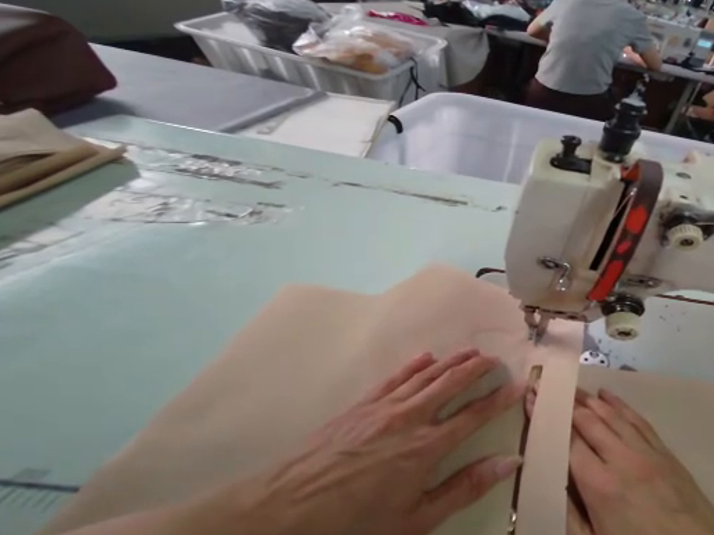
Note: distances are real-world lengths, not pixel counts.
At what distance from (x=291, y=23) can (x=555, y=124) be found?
89.9cm

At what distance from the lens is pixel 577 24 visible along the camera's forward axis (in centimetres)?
127.5

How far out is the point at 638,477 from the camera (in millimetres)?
209

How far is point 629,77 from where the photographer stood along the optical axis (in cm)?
169.2

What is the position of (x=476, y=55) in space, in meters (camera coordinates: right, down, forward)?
(0.416, -1.159, 1.668)

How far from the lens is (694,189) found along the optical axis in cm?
15.8

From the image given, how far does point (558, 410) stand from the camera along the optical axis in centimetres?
27.0

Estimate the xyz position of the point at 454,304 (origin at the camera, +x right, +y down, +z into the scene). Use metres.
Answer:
(0.076, 0.043, 0.379)

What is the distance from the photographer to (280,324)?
390 mm

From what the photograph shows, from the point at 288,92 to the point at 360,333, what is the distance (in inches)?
29.05

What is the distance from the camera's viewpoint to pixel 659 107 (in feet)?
5.707

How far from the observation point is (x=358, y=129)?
0.774 metres

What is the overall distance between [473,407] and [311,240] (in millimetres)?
261

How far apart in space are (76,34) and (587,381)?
84.8 cm

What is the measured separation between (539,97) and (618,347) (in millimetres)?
1703

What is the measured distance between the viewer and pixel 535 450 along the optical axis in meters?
0.259

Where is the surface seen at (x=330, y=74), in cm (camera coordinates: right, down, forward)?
(-8.8, -77.2, 140.5)
